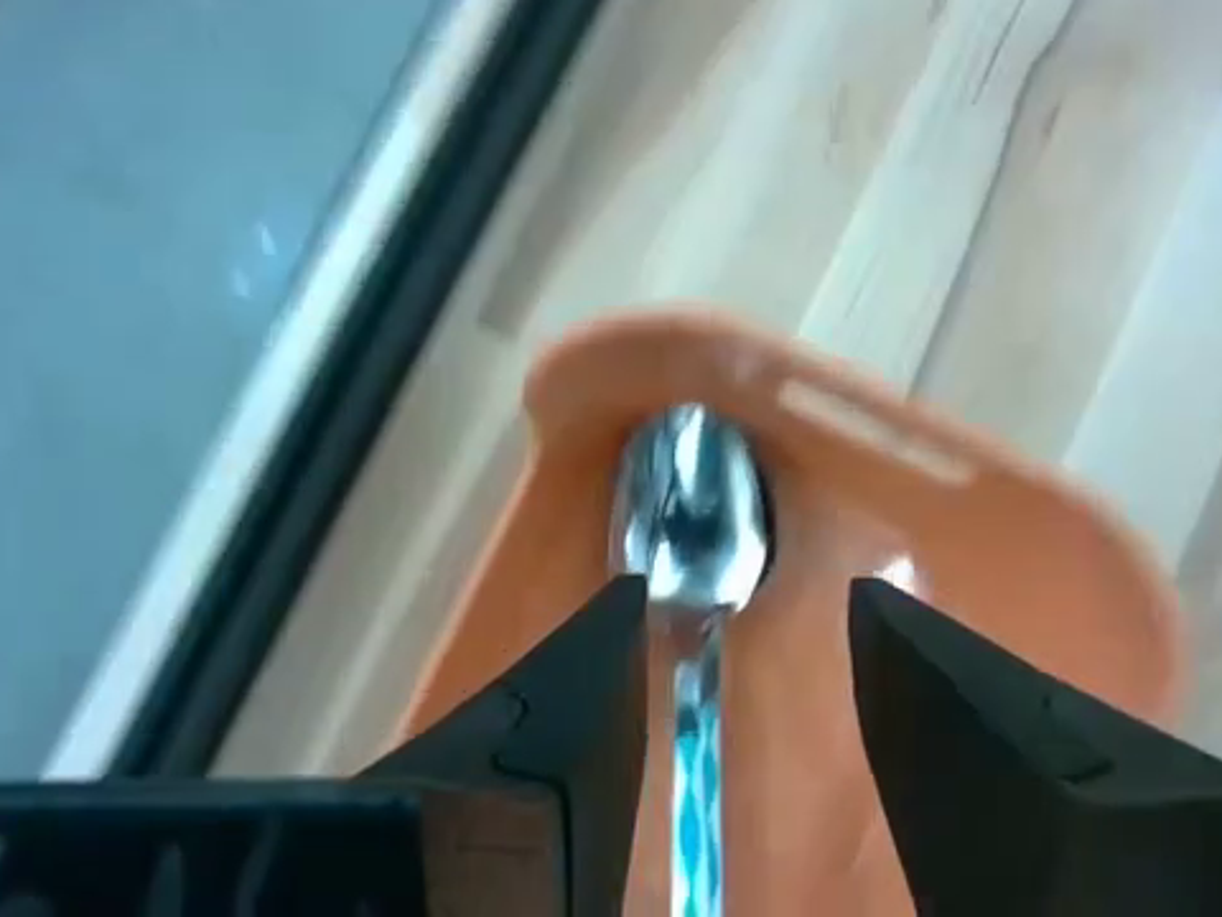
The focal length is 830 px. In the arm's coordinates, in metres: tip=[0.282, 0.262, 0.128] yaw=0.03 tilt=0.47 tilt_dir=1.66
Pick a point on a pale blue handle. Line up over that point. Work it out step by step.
Pale blue handle: pixel (698, 785)
Where the gripper would land: (730, 590)
Offset right in the picture ≈ -0.009 m
Offset up in the picture ≈ -0.053 m
Picture right, in the arm's axes = (cos(yaw), sin(yaw)) = (cos(0.03), sin(0.03)) = (1.000, 0.030)
Picture up, in the arm's axes = (-sin(yaw), cos(yaw)) = (-0.030, 1.000)
Move = offset right × picture right + offset up × picture up = -0.009 × (1.000, 0.030) + (-0.053) × (-0.030, 1.000) = (-0.007, -0.053) m
Goal = tip + move = (0.282, 0.262) + (-0.007, -0.053) = (0.275, 0.209) m
Length of the move = √((-0.007)² + (-0.053)²) = 0.053 m
Already lined up (within 0.02 m)? 0.053 ≥ 0.02, so no
